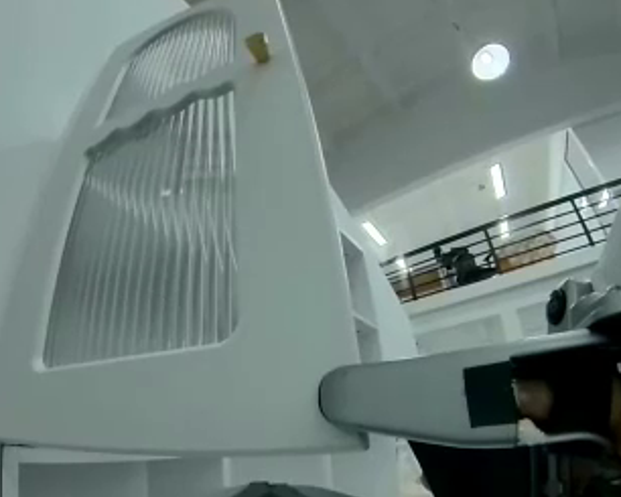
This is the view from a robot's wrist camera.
[INFO] depth of pixel x=384, y=65: 4.28 m
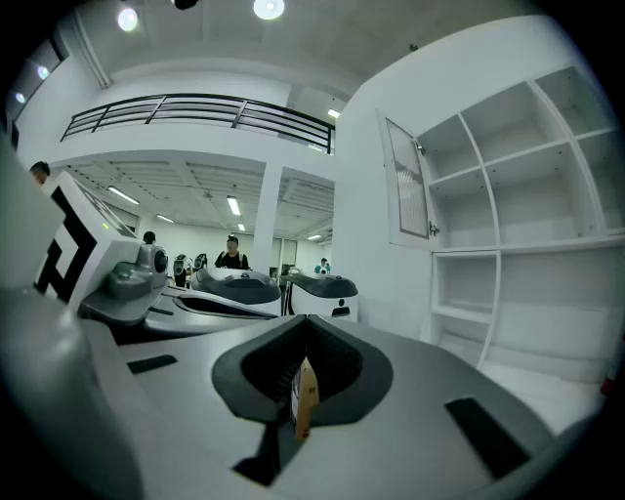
[INFO] depth of pixel x=339, y=270: 1.72 m
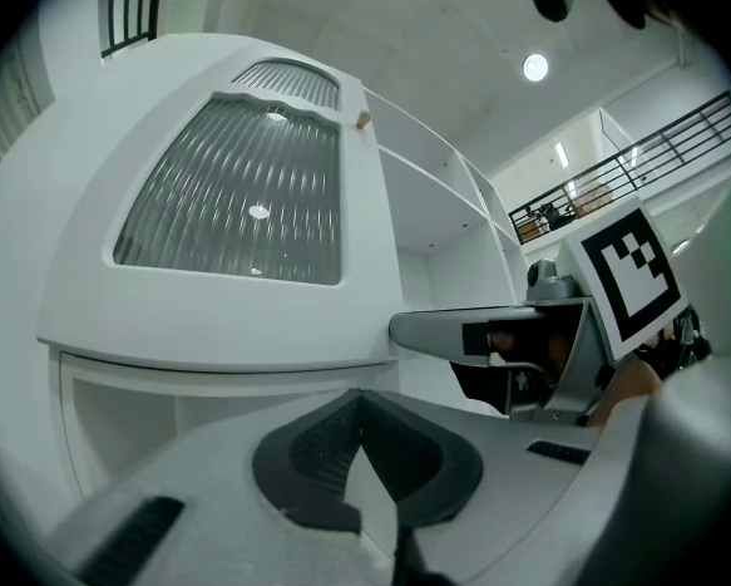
[INFO] depth of pixel x=304, y=203: 0.16 m
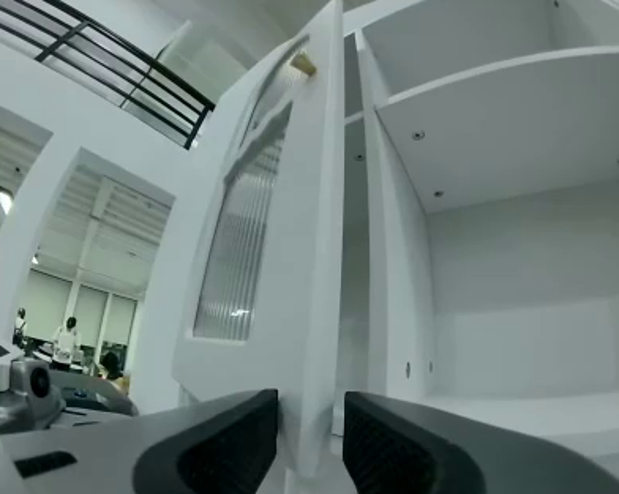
[INFO] depth of pixel x=150, y=248: 3.06 m
